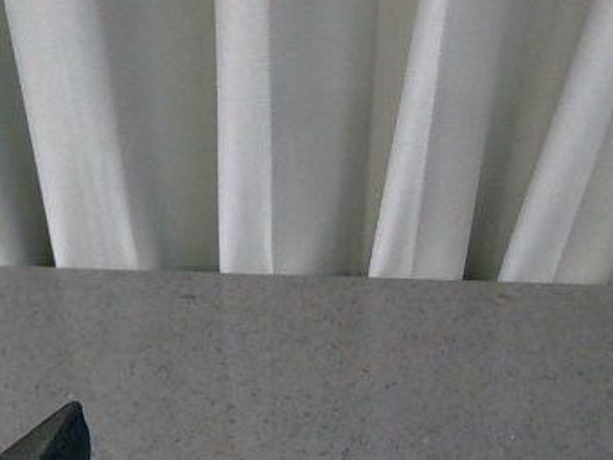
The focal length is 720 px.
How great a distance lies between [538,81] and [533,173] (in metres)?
0.074

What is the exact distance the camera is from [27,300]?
2.012ft

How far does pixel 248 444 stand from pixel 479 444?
0.152m

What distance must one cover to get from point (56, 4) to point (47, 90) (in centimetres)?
6.9

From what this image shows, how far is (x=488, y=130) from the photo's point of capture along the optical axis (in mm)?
582

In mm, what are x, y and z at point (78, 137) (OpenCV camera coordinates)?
(-182, -73, 579)

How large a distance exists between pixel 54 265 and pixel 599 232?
1.637 feet

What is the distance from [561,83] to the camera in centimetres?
56.1

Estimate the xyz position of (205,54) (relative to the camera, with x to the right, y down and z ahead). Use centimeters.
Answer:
(-7.9, -13.7, 57.5)

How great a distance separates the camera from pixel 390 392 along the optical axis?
50.9 cm

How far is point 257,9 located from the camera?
1.680 ft

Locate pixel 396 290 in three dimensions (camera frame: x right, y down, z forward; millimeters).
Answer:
(79, 54, 631)

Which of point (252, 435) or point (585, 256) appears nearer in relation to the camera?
point (252, 435)

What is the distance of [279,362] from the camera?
1.772 ft

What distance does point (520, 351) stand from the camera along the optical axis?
0.553 metres

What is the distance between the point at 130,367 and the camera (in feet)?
1.754

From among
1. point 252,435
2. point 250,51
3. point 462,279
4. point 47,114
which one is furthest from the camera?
point 462,279

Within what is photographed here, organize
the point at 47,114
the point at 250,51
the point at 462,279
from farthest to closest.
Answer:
the point at 462,279 > the point at 47,114 > the point at 250,51

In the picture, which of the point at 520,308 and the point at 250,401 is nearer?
the point at 250,401

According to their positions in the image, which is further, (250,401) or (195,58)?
(195,58)

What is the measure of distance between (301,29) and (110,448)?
32.1cm

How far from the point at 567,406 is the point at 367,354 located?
15.0 centimetres

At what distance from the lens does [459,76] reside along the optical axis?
53.5cm
